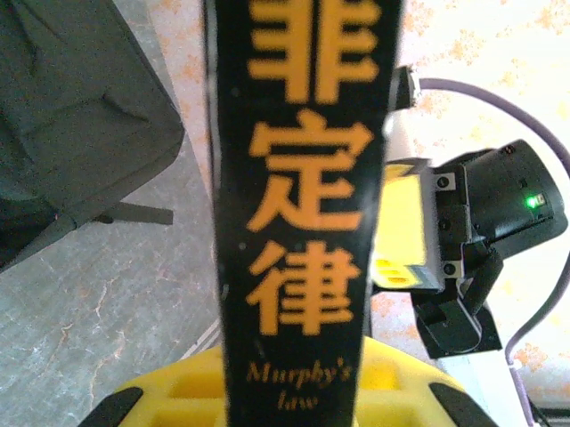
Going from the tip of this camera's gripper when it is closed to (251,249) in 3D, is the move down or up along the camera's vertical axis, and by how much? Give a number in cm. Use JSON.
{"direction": "up", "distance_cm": 3.0}

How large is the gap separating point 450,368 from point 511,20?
0.551m

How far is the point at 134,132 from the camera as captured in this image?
412 mm

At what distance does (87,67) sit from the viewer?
36.5 cm

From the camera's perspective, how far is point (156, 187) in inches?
23.17

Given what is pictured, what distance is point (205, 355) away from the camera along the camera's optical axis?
7.5 centimetres

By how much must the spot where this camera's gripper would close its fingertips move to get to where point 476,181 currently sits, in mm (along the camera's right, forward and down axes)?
(130, 138, -56)

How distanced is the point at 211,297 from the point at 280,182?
25.85 inches

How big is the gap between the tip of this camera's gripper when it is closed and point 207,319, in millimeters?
583

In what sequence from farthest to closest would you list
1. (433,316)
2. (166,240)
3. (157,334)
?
1. (166,240)
2. (157,334)
3. (433,316)

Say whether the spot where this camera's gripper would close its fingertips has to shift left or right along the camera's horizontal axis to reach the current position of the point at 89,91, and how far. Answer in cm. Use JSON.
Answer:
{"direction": "left", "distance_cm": 19.9}

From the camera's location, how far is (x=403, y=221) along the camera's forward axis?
0.127 meters

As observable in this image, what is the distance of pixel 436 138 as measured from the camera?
24.19 inches

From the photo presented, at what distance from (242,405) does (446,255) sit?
0.159m

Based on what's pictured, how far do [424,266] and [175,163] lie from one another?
1.942 ft

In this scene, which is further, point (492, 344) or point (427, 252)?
point (492, 344)

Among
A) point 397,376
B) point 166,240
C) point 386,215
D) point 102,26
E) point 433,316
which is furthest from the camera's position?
point 166,240

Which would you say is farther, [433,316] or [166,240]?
[166,240]

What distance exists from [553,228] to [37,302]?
470mm

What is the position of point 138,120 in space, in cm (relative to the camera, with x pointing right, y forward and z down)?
(-17.1, 41.9, -11.3)

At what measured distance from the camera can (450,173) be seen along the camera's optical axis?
0.617 ft

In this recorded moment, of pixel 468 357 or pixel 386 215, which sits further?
pixel 468 357

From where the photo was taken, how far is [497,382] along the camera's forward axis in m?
0.292

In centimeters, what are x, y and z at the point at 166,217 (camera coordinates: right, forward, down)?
(-19.4, 59.6, 0.5)

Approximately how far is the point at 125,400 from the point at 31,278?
0.394 meters

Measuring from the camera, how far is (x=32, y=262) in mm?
375

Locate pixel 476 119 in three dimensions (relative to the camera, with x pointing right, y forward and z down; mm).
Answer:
(332, 591, -161)
